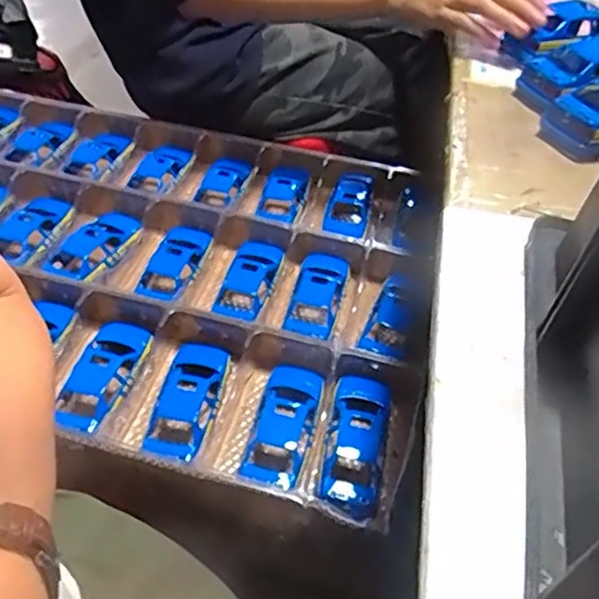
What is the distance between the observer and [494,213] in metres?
0.401

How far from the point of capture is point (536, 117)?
485 mm

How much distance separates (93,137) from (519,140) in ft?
1.833

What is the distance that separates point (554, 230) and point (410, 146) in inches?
29.11

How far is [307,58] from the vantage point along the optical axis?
0.955 metres

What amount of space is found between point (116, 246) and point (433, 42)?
592 millimetres

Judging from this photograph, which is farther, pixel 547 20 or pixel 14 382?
pixel 547 20

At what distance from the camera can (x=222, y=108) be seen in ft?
2.964

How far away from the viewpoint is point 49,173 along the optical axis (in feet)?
2.406

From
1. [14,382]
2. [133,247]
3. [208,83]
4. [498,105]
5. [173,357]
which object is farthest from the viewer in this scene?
[208,83]

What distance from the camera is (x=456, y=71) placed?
1.791ft

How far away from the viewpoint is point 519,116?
0.497 metres

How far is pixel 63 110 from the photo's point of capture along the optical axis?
0.830m

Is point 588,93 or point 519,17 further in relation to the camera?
point 519,17

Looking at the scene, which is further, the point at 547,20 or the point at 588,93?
the point at 547,20

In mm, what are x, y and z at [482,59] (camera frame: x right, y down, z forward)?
(167, -220, 576)

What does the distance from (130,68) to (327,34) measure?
30.5 centimetres

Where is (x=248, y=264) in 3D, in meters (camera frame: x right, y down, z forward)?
(-0.052, -0.035, 0.639)

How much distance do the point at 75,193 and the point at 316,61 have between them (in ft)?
1.441

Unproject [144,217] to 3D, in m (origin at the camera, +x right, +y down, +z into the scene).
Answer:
(-0.172, -0.091, 0.700)

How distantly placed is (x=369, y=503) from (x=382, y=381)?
0.116m

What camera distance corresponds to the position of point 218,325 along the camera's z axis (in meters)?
0.583

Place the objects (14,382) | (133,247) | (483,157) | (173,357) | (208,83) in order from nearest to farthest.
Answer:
1. (14,382)
2. (483,157)
3. (173,357)
4. (133,247)
5. (208,83)
